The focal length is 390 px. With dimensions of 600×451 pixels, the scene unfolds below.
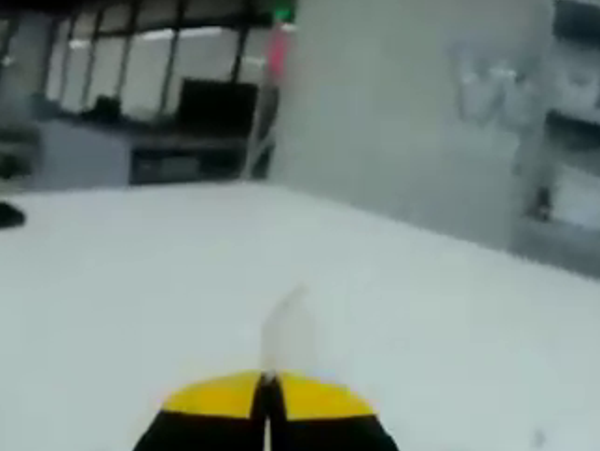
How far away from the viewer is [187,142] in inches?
87.11

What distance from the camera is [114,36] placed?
402.0cm

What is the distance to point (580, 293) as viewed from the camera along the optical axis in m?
0.57

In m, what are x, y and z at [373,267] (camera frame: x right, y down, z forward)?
(0.102, 0.058, 0.538)

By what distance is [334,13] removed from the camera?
8.167 feet

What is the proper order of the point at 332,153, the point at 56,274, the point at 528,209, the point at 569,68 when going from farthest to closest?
the point at 332,153 > the point at 528,209 > the point at 569,68 > the point at 56,274

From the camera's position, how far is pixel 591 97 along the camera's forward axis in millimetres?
1562

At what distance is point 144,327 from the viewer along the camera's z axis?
288mm

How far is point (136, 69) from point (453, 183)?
141.23 inches

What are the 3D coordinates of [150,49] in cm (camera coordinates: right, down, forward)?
(-166.1, -197.3, 388.8)

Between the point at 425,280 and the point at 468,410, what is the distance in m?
0.28

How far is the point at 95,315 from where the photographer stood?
282mm

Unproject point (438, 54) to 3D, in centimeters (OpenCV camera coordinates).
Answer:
(95.6, -111.1, 235.6)

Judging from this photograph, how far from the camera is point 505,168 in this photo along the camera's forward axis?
7.355ft

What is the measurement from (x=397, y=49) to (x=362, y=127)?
601mm

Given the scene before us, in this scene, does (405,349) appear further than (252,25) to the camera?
No

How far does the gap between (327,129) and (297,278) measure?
2.33 metres

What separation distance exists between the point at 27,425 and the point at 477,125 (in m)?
2.63

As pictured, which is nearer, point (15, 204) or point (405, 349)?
point (405, 349)

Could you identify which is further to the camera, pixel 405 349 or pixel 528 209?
pixel 528 209

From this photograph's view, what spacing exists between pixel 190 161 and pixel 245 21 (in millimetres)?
1963

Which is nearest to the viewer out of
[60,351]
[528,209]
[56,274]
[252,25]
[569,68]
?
[60,351]

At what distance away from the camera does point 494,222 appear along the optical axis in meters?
2.29
